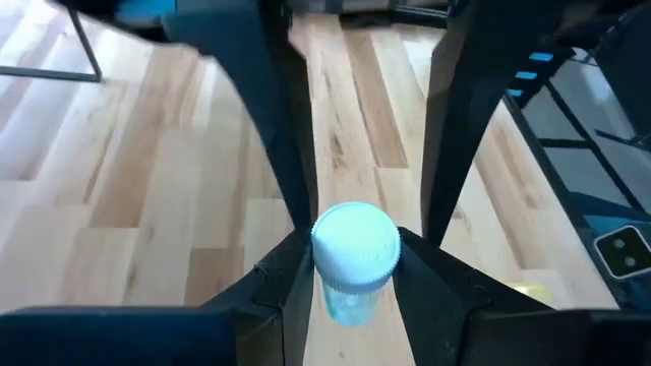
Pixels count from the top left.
What depth does the camera see the white cap near 326,253 at (centimetres)?

9.3 cm

Compute the depth of the pale blue-green medicine bottle near 354,266 in camera coordinates. (in centimetres)

9.1 cm

the depth at the spot at pixel 394,168 (centimetres)?

36.6 cm

What's the camera depth reading for the spot at pixel 500,143 (centimetres)?

42.5 cm

Could you work out the distance between the white cap near 326,253 and the pale blue-green medicine bottle near 354,266 (centimetres)?

0.9 cm

How far back from the lens is the spot at pixel 185,321 (centimetres)?

3.4 cm

Estimate how far from the lens the spot at pixel 59,97 is. (in centimetres)

33.0 cm

Along the viewing direction, how far away is the spot at pixel 433,346 (centimetres)?

7.4 cm

